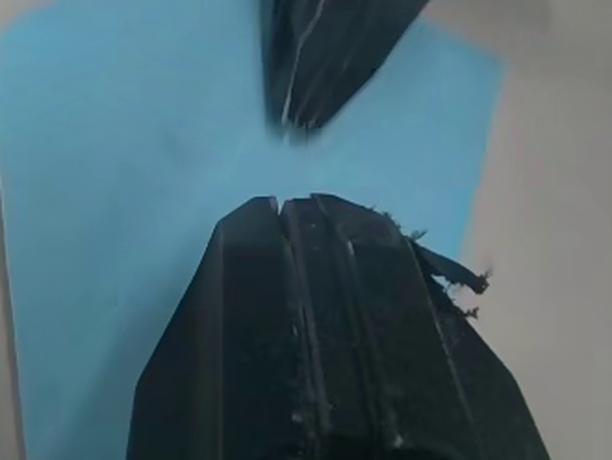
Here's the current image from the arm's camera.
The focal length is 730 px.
point <60, 275> compared to point <242, 93>, nearer:
point <60, 275>
point <336, 65> z distance from camera:
0.121m
measured depth of point <295, 106>:
0.123m
larger camera distance point <43, 145> or point <319, 223>:
point <43, 145>
camera-to-point <247, 225> distance:
0.081m
spatial distance point <43, 145> to point <60, 275>:
0.022m
